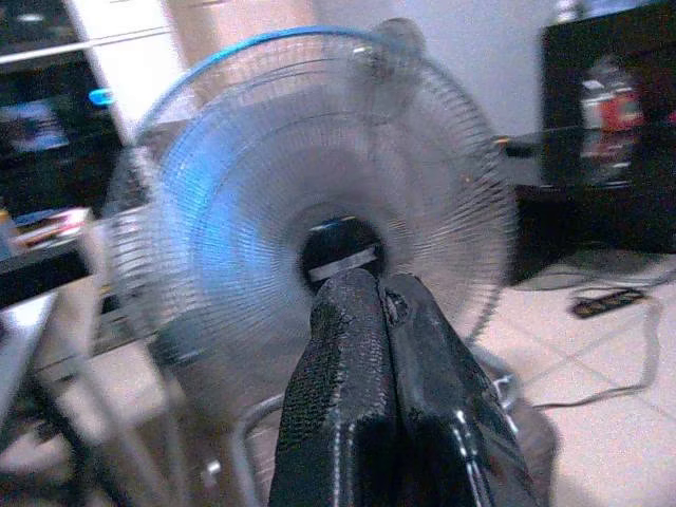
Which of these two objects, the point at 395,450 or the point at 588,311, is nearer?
the point at 395,450

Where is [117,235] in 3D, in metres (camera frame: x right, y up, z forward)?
(-0.173, 0.019, 0.335)

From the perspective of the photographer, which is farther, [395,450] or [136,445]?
[136,445]

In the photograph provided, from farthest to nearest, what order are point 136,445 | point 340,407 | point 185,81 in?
point 136,445, point 185,81, point 340,407

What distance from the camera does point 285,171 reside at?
0.365 metres

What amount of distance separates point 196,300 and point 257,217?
86 millimetres

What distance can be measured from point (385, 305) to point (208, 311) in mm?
308

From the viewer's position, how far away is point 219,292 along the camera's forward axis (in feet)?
1.186

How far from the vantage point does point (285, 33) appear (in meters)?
0.331

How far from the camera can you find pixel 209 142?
342 millimetres

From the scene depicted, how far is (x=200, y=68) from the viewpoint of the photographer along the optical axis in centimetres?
32.0

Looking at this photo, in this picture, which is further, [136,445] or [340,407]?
[136,445]

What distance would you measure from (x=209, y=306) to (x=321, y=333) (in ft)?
1.011

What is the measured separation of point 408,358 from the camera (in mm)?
65

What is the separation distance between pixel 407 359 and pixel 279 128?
32.3 cm

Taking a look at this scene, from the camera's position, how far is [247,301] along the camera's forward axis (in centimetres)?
37.0

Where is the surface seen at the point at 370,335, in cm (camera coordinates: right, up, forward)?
(0.5, -1.2, 6.9)

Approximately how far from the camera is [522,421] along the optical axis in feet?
1.914

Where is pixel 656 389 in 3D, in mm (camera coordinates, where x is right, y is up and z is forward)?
(680, -277, 908)

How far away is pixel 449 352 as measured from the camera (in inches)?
2.56

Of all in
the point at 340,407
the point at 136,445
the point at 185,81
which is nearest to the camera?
the point at 340,407

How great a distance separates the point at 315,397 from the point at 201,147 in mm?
318

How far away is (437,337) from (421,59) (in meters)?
0.344
